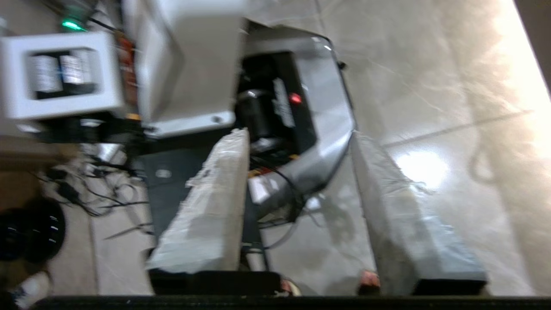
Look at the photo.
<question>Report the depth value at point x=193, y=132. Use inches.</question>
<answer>16.1 in</answer>
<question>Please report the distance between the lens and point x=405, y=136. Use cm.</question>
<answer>81.9 cm</answer>
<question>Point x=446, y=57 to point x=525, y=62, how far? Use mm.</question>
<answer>187 mm</answer>
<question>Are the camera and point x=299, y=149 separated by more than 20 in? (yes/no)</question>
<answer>yes</answer>
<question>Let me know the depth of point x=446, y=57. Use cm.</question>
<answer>80.0 cm</answer>
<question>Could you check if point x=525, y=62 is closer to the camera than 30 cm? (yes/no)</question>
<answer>no</answer>
